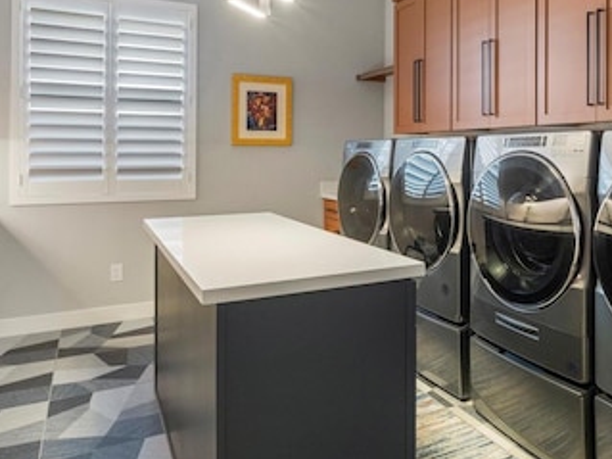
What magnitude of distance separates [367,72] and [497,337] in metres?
2.85

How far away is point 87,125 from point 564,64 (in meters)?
3.10

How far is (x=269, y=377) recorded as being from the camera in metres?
1.45

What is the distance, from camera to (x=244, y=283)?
1364 mm

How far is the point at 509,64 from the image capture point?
2537 mm

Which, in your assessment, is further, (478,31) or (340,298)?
(478,31)

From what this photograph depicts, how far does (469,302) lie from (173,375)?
1371 millimetres

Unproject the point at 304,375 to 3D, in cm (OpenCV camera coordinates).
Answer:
(0, 38, 149)

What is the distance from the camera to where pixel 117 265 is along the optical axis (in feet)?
13.2

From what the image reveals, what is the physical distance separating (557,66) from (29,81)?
3287 mm

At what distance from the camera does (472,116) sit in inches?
112

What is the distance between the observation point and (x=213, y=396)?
1.43 metres

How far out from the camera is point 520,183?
2.16m

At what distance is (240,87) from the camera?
417 cm

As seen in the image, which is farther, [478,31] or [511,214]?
[478,31]

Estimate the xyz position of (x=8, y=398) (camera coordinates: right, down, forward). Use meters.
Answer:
(-1.47, 0.82, 2.94)

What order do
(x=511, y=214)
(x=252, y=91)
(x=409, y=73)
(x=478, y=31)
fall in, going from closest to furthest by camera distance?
(x=511, y=214) → (x=478, y=31) → (x=409, y=73) → (x=252, y=91)

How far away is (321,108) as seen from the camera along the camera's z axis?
4495 millimetres

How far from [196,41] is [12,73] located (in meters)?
1.23

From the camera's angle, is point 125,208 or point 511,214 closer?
point 511,214

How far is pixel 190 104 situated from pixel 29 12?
1187 mm

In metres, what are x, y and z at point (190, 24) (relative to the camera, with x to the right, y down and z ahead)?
(-0.86, -1.56, 3.95)

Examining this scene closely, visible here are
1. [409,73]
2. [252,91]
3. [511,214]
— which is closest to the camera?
[511,214]
